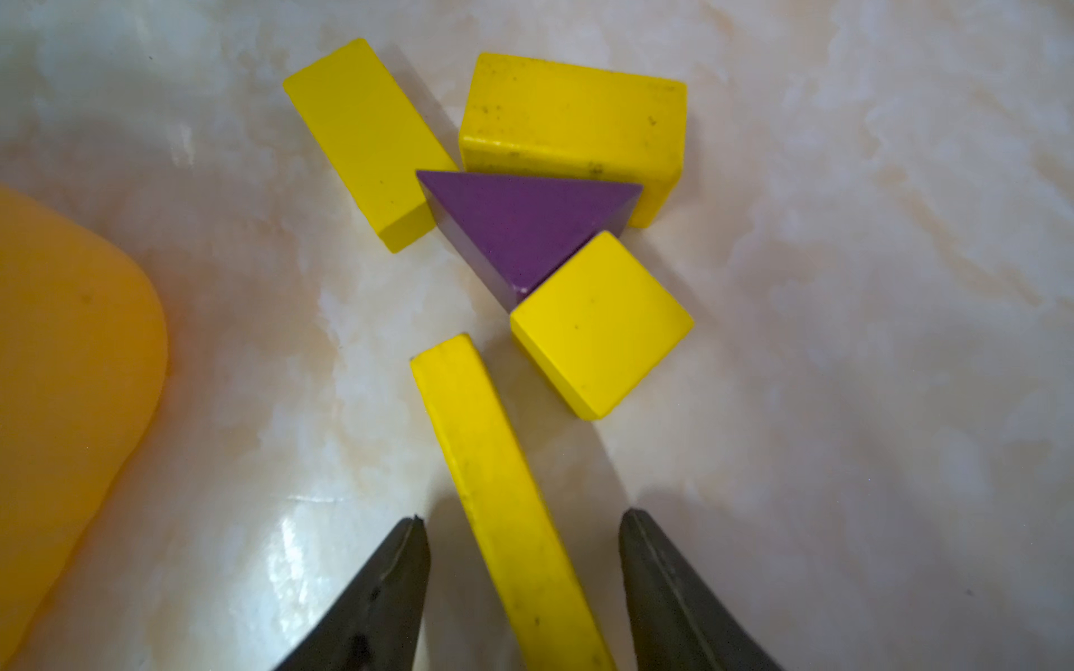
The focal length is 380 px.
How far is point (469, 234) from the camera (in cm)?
9.1
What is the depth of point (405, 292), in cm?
11.6
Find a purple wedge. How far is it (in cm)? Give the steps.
Position in the image: (523, 227)
Edges: (521, 301), (530, 176)
Span in the image = sqrt((530 - 521)^2 + (301 - 176)^2) = 125 px
Actual span ≈ 3.0 cm
Distance = focal length * actual span / span in the image = 380 * 3.0 / 125 = 9.1 cm
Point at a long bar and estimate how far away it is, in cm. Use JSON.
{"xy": [493, 464], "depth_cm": 7.7}
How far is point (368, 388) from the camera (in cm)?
10.9
